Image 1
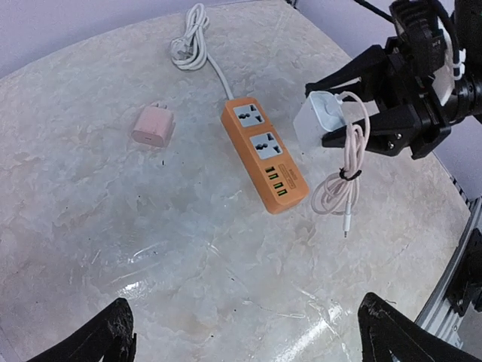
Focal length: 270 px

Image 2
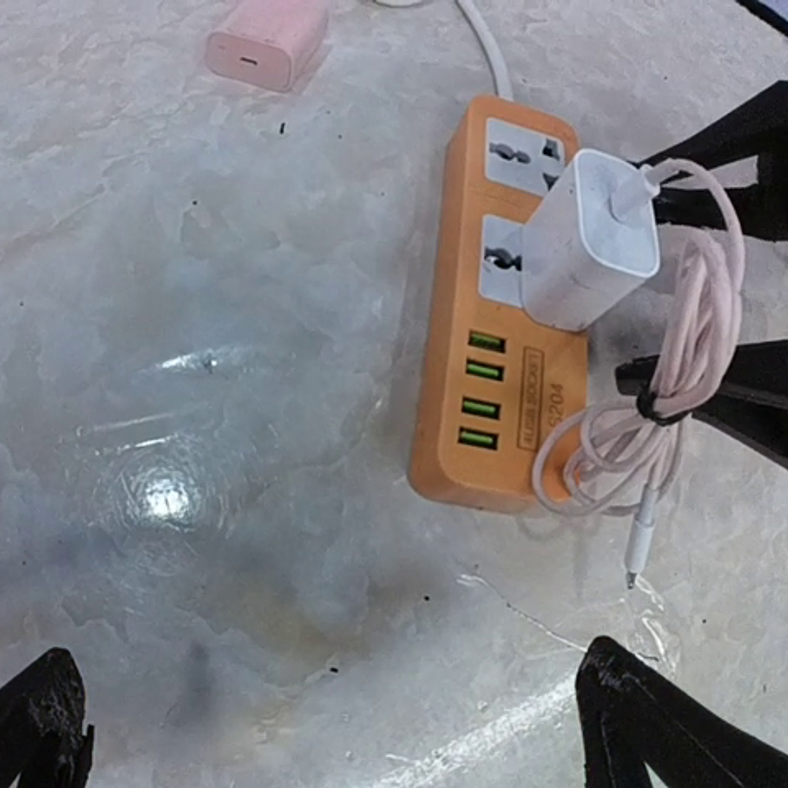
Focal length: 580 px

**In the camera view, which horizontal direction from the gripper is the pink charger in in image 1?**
left

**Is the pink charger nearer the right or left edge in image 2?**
left

